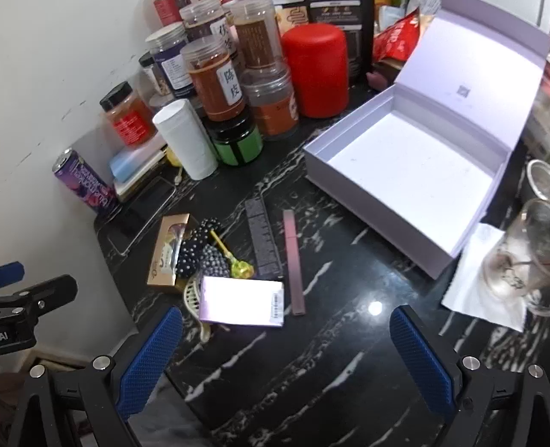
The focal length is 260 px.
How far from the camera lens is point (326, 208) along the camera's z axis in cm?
33.6

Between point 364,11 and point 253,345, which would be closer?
point 253,345

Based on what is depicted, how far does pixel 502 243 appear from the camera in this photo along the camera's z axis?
0.197m

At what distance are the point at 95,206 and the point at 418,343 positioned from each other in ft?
1.650

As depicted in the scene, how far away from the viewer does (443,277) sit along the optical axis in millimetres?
257

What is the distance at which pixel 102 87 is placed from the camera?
1.089ft

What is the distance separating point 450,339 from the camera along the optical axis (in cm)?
22.1

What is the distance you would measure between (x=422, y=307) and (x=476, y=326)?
7.6 centimetres

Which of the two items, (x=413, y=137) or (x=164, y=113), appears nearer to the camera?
(x=164, y=113)

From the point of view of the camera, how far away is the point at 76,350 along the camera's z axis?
56.7 centimetres

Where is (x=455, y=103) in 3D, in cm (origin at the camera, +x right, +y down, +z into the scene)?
(27.1, -18.5, 29.9)

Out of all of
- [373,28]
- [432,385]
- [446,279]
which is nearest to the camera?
[432,385]

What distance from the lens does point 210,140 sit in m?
0.387

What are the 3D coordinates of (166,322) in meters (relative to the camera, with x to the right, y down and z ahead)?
(-0.044, 0.040, 0.096)

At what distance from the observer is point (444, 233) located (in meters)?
0.278

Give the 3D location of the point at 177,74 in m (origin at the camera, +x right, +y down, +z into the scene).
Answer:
(-0.140, -0.210, 0.311)

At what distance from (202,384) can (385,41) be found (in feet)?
2.015

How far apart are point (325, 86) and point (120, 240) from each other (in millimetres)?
415

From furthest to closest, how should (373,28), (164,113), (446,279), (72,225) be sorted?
1. (72,225)
2. (373,28)
3. (164,113)
4. (446,279)

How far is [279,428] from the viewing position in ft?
0.704

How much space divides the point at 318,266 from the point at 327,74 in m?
0.282

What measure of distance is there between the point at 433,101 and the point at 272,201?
0.977 ft

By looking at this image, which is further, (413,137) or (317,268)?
(413,137)
